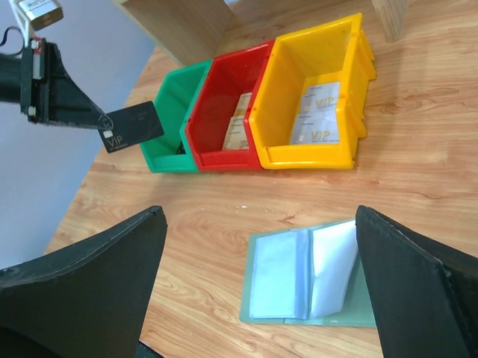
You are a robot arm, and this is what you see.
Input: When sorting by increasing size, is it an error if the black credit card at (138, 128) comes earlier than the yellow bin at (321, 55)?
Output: no
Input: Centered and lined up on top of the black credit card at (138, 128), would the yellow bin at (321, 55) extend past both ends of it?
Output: yes
